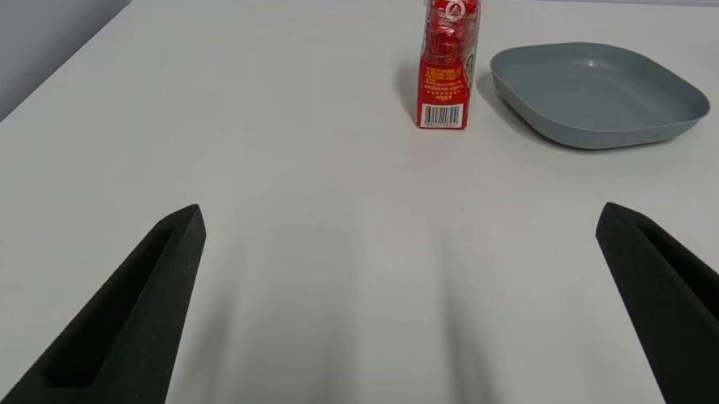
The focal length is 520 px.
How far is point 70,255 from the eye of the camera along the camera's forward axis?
26.2cm

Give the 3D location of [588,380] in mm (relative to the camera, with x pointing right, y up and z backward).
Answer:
(94, -73, -206)

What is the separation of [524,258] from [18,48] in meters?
0.393

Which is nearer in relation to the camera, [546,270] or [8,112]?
[546,270]

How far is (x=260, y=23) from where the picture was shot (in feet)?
1.718

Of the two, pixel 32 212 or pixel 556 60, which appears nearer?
pixel 32 212

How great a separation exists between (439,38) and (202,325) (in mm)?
216

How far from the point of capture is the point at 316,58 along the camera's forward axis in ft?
1.503

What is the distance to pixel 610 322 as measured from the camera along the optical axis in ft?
0.757

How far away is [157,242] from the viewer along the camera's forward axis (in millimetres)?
105

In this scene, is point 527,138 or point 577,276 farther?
point 527,138

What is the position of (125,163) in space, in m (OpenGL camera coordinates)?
(-0.145, 0.024, -0.328)

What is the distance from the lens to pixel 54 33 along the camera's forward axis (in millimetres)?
456

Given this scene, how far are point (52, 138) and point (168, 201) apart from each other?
0.115 metres

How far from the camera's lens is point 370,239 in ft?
0.899

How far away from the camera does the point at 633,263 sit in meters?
0.106

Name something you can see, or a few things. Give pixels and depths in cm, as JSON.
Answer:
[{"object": "plate", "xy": [595, 91], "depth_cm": 41.1}, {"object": "carton", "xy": [447, 50], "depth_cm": 32.8}]

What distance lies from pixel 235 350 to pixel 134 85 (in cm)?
27.5
